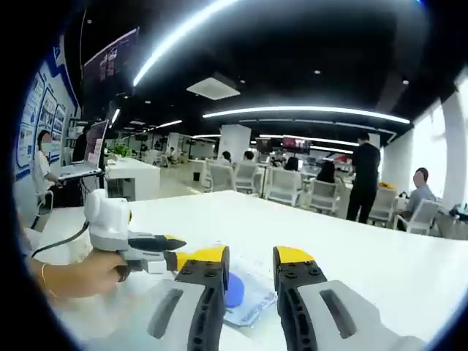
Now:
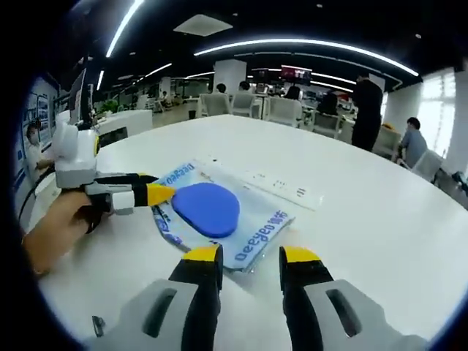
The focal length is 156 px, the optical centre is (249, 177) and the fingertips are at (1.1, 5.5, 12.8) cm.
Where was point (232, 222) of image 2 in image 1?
[238, 299]
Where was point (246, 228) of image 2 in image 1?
[248, 302]
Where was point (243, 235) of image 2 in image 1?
[246, 307]
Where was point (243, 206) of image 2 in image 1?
[246, 287]
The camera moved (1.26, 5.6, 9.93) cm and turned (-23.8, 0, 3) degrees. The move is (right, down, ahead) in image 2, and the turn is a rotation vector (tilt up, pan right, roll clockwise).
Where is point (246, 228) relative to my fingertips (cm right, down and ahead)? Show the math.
Same point in image 1: (248, 302)
Lens distortion: too large to triangulate
Depth by eye: about 17.7 cm
Right of the camera: about -0.4 cm
Down from the camera: about 6.0 cm
Offset = (right, down, depth) - fingertips = (-0.4, 6.0, 17.7) - (1.1, 5.5, 12.8) = (-1.5, 0.5, 4.9) cm
Would the fingertips close on that exact spot? no
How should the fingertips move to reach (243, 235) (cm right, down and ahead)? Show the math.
Same point in image 1: (246, 307)
Lens distortion: too large to triangulate
Depth by eye: about 16.8 cm
Right of the camera: about -0.7 cm
Down from the camera: about 6.6 cm
Offset = (right, down, depth) - fingertips = (-0.7, 6.6, 16.8) - (1.1, 5.5, 12.8) = (-1.8, 1.1, 4.0) cm
Would the fingertips close on that exact spot? no
